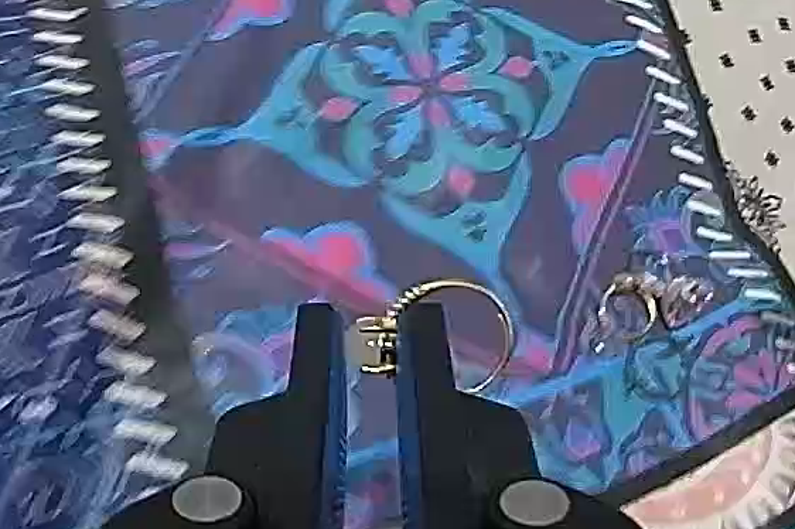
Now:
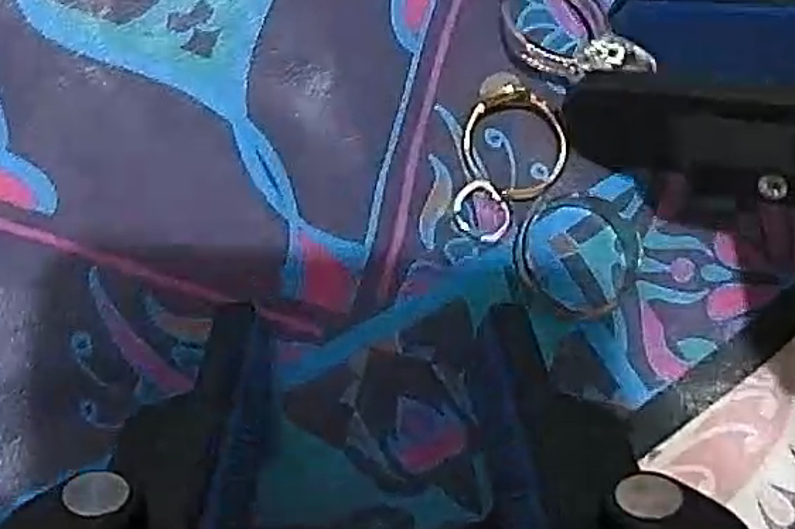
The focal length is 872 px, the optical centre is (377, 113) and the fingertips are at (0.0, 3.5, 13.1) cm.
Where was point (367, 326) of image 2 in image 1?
[555, 381]
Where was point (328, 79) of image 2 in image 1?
[540, 261]
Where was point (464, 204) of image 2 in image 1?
[602, 334]
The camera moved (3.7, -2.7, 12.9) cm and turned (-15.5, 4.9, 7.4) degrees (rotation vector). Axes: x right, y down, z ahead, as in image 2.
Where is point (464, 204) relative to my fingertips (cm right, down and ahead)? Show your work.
Same point in image 1: (602, 334)
Lens distortion: too large to triangulate
Depth ≈ 14.2 cm
Right of the camera = (x − centre x) × depth ÷ focal length = (464 − 377) × 14.2 ÷ 872 = 1.4 cm
Down from the camera = (y − centre y) × depth ÷ focal length = (204 − 113) × 14.2 ÷ 872 = 1.5 cm
Offset = (right, down, depth) − fingertips = (1.4, 1.5, 14.2) − (0.0, 3.5, 13.1) = (1.4, -2.0, 1.1) cm
Between the fingers? no
